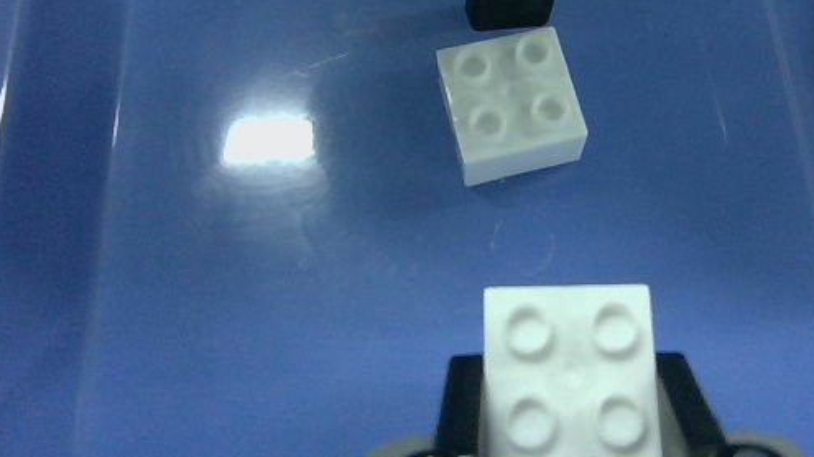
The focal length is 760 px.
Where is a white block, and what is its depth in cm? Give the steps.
Pixel: (569, 355)
Edge pixels: (485, 377), (654, 374)
Size in pixels = √((654 - 485)² + (377 - 374)²) = 169 px
Physical size ≈ 3.1 cm
Depth = focal length · physical size / size in pixels = 760 · 3.1 / 169 = 13.9 cm
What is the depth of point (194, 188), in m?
0.202
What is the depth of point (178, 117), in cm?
20.9
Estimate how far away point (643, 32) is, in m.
0.222
